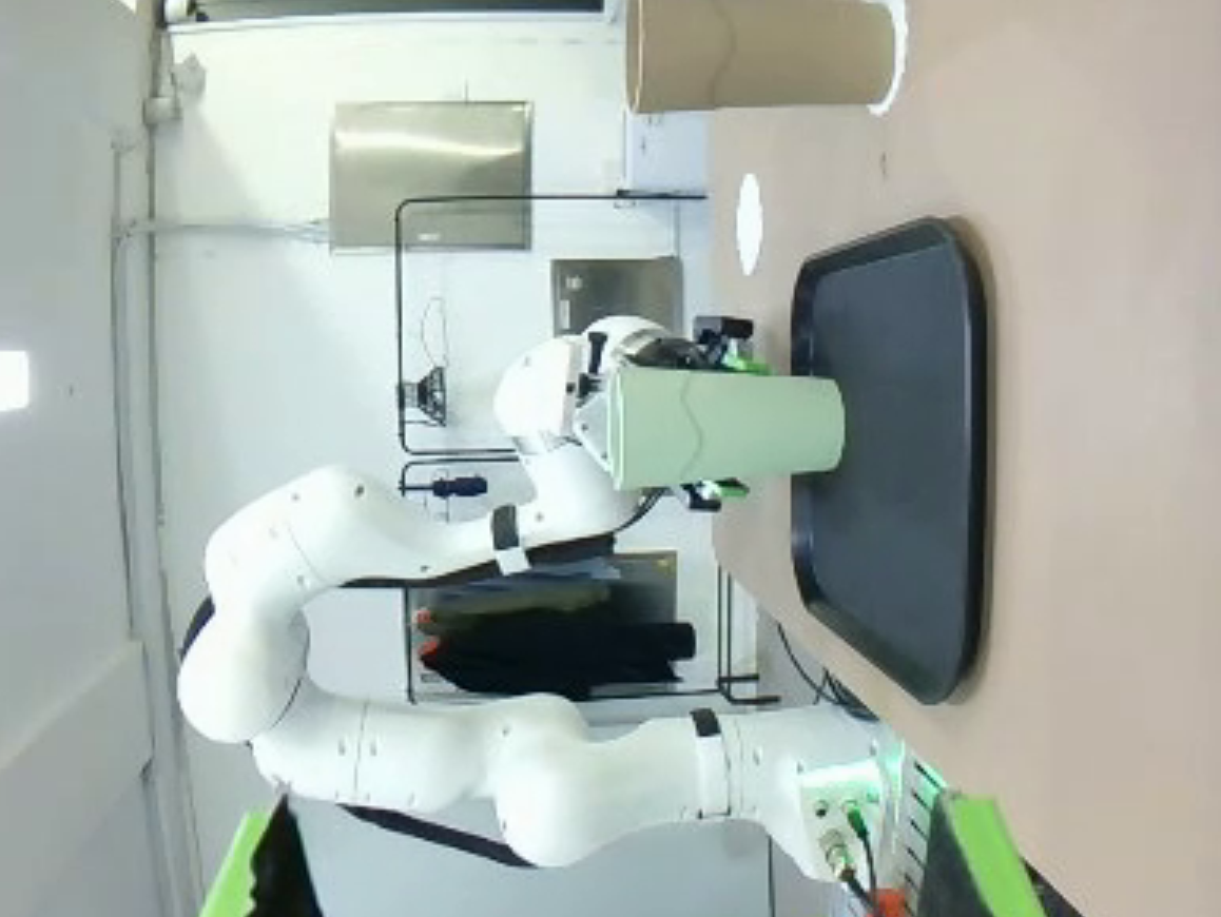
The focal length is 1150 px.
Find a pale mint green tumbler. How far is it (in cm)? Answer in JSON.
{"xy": [684, 428], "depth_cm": 76.4}
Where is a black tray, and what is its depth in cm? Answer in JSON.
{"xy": [887, 311], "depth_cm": 67.2}
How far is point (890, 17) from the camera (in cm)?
64.2
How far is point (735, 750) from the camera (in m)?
1.107
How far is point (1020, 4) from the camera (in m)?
0.476
